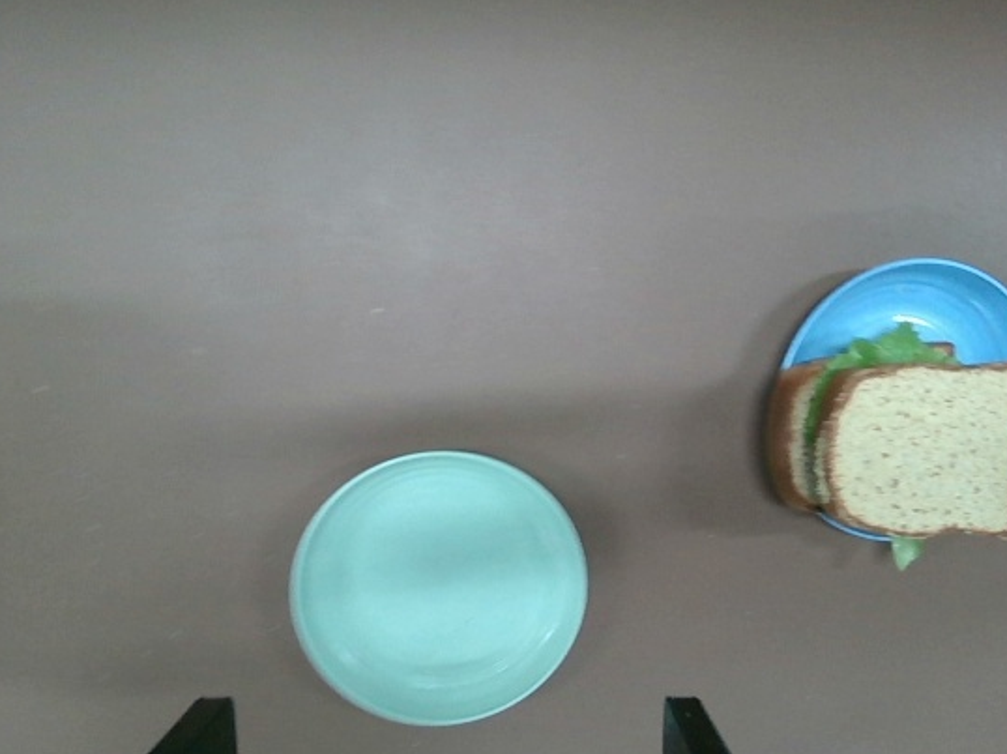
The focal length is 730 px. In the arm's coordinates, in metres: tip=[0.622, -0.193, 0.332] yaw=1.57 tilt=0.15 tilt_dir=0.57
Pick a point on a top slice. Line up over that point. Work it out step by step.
Top slice: pixel (918, 444)
Where the gripper would land: (443, 424)
Gap right in the image ≈ 0.294 m
Gap up in the image ≈ -0.007 m
Image right, in the arm's axes = (cos(yaw), sin(yaw)) = (cos(1.57), sin(1.57)) = (0.001, 1.000)
Image up, in the arm's axes = (-sin(yaw), cos(yaw)) = (-1.000, 0.001)
Move = gap right * image right + gap up * image up = 0.294 * (0.001, 1.000) + (-0.007) * (-1.000, 0.001) = (0.007, 0.294) m
Target = tip + move = (0.622, -0.193) + (0.007, 0.294) = (0.629, 0.101) m
Distance to move = sqrt(0.007^2 + 0.294^2) = 0.294 m
Lined up to begin with (within 0.02 m)? 0.294 >= 0.02, so no
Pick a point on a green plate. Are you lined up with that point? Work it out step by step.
Green plate: pixel (440, 580)
Where the gripper would land: (443, 424)
Gap right in the image ≈ -0.005 m
Gap up in the image ≈ -0.111 m
Image right, in the arm's axes = (cos(yaw), sin(yaw)) = (cos(1.57), sin(1.57)) = (0.001, 1.000)
Image up, in the arm's axes = (-sin(yaw), cos(yaw)) = (-1.000, 0.001)
Move = gap right * image right + gap up * image up = -0.005 * (0.001, 1.000) + (-0.111) * (-1.000, 0.001) = (0.111, -0.005) m
Target = tip + move = (0.622, -0.193) + (0.111, -0.005) = (0.733, -0.198) m
Distance to move = sqrt(0.111^2 + (-0.005)^2) = 0.111 m
Lined up (within 0.02 m)? 0.111 >= 0.02, so no
